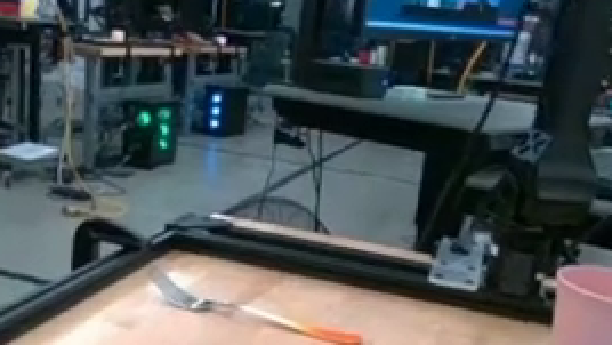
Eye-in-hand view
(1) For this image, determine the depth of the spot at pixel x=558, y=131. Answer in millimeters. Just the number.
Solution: 694
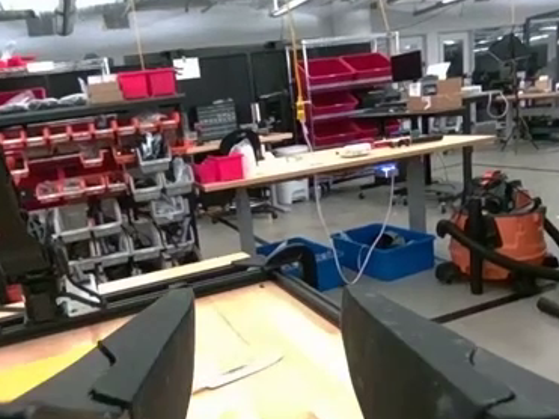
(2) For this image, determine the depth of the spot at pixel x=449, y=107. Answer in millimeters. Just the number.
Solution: 3983
